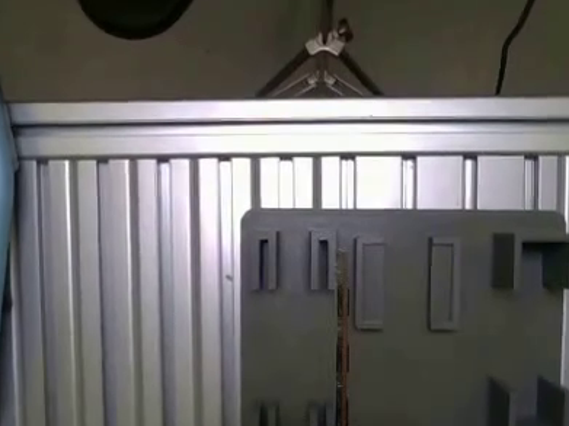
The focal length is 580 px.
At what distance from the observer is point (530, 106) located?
14.56 inches

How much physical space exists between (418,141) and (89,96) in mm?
1024

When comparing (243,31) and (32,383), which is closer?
(32,383)

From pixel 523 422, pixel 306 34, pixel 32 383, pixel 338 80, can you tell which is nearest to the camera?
pixel 523 422

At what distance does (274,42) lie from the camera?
1221 mm

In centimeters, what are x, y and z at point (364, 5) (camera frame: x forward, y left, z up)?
(120.9, -16.3, 41.9)

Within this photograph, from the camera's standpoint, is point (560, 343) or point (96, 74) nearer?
point (560, 343)

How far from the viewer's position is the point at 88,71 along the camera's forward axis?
4.080 feet

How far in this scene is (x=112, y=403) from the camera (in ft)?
1.224

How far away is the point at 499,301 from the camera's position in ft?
1.180

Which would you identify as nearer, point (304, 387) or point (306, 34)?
point (304, 387)

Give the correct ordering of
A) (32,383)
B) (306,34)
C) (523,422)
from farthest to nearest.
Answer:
(306,34)
(32,383)
(523,422)

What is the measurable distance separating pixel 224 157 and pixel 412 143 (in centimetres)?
12.1

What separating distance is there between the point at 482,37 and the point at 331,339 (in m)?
1.016

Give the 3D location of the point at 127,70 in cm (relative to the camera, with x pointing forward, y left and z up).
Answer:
(123.9, 32.8, 29.5)

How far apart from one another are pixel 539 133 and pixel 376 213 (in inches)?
4.63

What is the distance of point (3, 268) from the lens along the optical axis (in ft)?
1.147

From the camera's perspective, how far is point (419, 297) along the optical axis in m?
0.360

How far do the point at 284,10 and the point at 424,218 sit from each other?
37.72 inches

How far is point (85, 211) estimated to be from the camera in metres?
0.376

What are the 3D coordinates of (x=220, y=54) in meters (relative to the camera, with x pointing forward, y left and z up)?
(1.227, 0.132, 0.324)

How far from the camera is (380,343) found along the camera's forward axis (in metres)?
0.360

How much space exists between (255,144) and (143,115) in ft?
0.243
